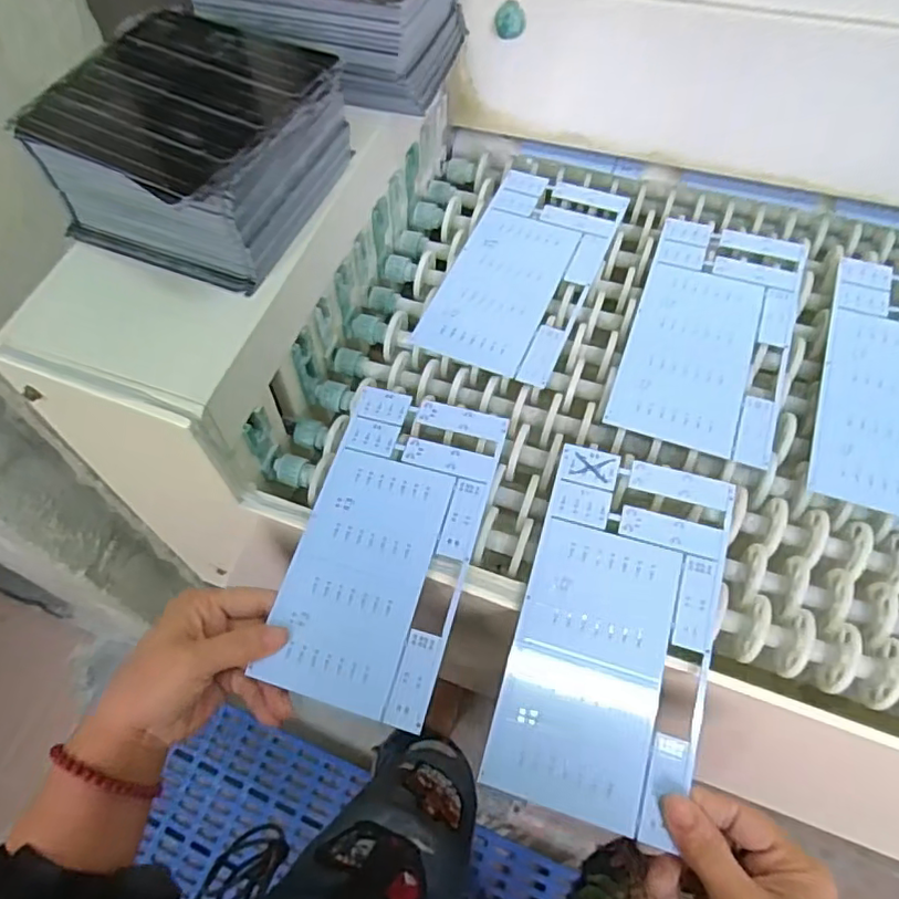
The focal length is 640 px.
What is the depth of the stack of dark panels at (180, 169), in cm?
40.1
